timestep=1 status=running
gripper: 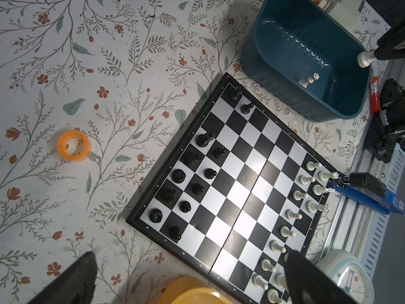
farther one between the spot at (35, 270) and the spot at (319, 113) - The spot at (319, 113).
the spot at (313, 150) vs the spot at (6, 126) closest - The spot at (6, 126).
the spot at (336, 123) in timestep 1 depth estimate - 43.8 centimetres.
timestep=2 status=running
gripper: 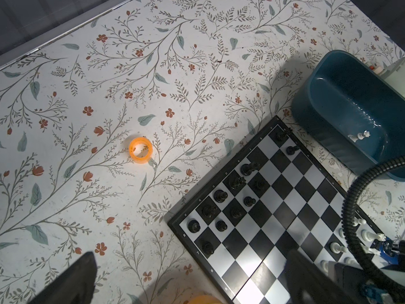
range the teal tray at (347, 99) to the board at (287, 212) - 29.7 centimetres.
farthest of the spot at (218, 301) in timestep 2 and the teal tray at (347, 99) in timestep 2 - The teal tray at (347, 99) in timestep 2.
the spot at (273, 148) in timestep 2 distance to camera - 36.9 centimetres.
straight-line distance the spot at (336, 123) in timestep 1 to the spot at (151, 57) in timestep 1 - 40.4 centimetres.
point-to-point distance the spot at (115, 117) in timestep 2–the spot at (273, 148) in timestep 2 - 29.2 centimetres.
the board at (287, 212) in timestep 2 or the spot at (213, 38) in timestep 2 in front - The board at (287, 212) in timestep 2.
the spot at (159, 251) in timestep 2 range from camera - 29.7 centimetres.
